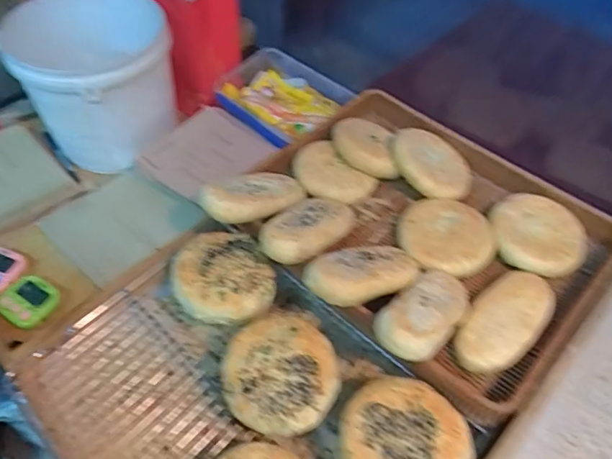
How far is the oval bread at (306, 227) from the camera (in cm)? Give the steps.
Edges: (264, 254), (348, 205)
Actual size ≈ 11.1 cm
Size in the image = √((348 - 264)² + (254 - 205)²) = 97 px
Focal length ≈ 490 px
Depth = focal length × actual size / size in the image = 490 × 11.1 / 97 = 56.1 cm
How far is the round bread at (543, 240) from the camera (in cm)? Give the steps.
Edges: (494, 234), (587, 234)
Actual size ≈ 11.2 cm
Size in the image = 587 - 494 = 93 px
Depth = focal length × actual size / size in the image = 490 × 11.2 / 93 = 59.0 cm
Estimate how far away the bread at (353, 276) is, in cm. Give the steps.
Edges: (309, 288), (416, 261)
Actual size ≈ 11.7 cm
Size in the image = √((416 - 309)² + (288 - 261)²) = 110 px
Depth = focal length × actual size / size in the image = 490 × 11.7 / 110 = 52.1 cm
